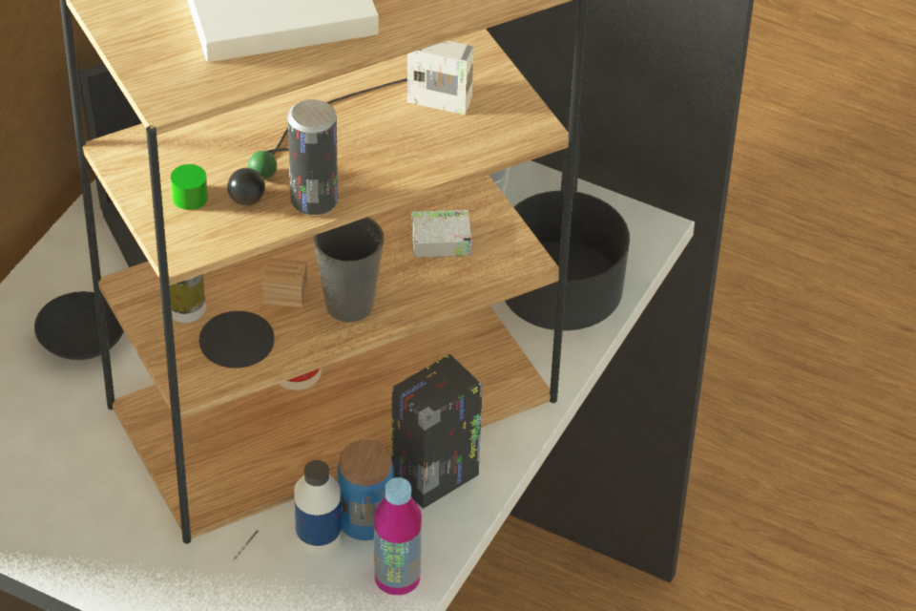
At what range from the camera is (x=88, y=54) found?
11.437ft

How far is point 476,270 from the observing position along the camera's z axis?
123.91 inches

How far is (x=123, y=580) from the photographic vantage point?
310.6 centimetres

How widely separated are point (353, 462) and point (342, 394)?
23.1cm

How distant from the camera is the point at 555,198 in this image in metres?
3.45

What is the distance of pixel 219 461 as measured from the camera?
126.82 inches

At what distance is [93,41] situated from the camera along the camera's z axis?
275.1 cm

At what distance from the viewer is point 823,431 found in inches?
176.33

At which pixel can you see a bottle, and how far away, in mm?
(317,509), 3078 mm

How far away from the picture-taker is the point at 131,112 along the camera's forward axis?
3454 millimetres

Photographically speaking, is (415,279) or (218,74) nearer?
(218,74)

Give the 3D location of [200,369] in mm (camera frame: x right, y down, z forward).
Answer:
(-301, 75, 3026)

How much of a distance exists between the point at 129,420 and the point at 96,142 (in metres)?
0.45

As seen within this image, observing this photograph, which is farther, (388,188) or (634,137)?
(634,137)

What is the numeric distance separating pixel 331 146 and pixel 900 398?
6.464ft

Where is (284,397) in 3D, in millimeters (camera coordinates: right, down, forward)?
(-221, 117, 3296)

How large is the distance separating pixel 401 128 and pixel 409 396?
32.9cm

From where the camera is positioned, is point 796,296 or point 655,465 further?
point 796,296

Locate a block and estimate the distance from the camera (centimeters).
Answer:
[284,282], 307.7 centimeters
